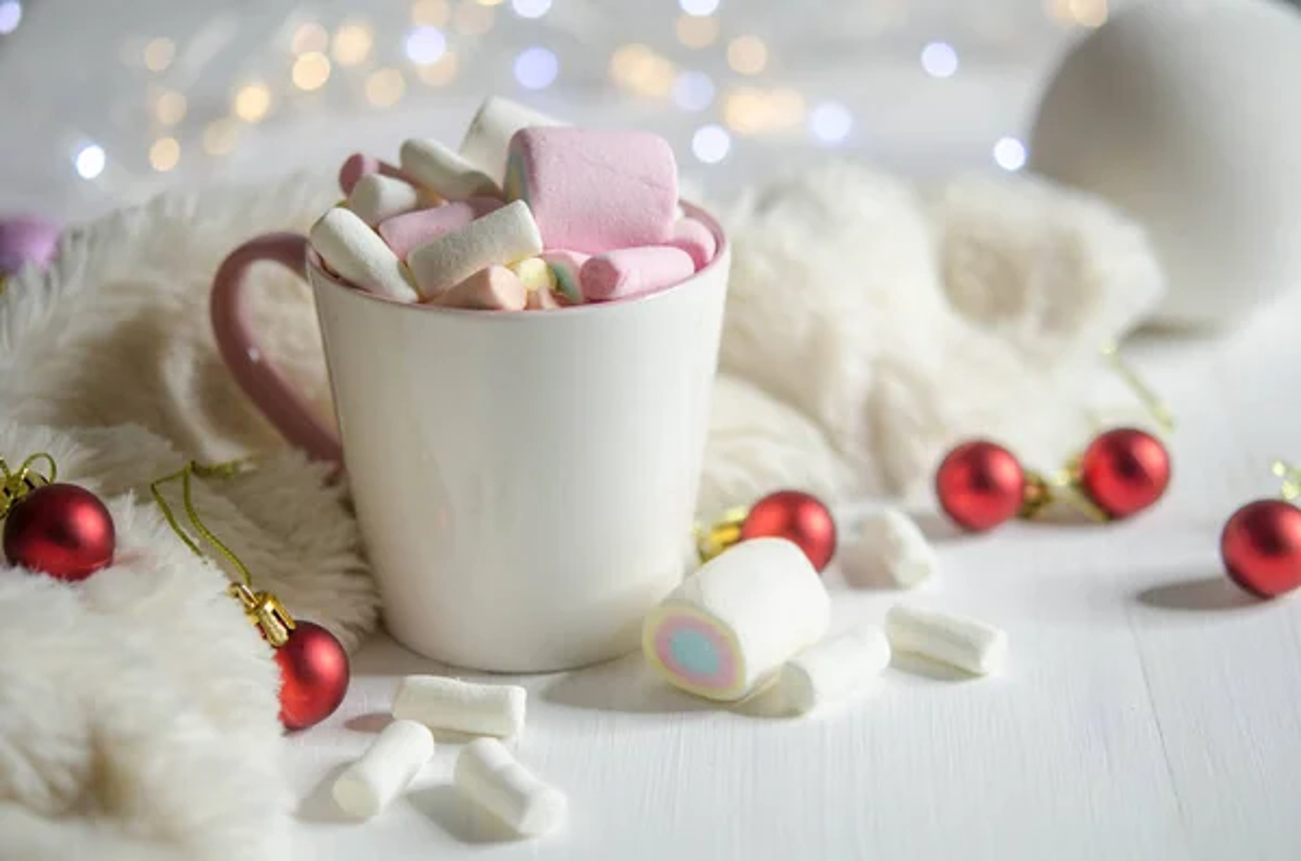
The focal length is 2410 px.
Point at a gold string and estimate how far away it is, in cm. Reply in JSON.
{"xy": [196, 515], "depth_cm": 54.5}
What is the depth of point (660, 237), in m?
0.522
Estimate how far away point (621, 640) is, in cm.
54.5
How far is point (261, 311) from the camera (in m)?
0.587
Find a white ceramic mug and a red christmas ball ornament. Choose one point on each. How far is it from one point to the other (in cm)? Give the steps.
White ceramic mug: at (506, 454), depth ≈ 51.0 cm
Red christmas ball ornament: at (311, 675), depth ≈ 51.2 cm
Gap across the image ≈ 6.3 cm
Depth gap = 51.2 - 51.0 = 0.2 cm
Total distance = √(gap across the image² + depth gap²) = √(6.3² + 0.2²) = 6.3 cm
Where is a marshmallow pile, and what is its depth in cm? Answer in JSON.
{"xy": [514, 215], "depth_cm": 49.9}
